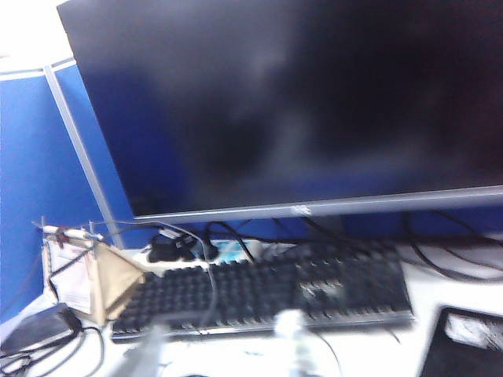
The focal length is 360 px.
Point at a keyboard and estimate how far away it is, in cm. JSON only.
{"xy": [339, 290], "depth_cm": 47.5}
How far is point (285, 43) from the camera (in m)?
0.420
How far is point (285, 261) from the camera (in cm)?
55.7
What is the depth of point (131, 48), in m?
0.496
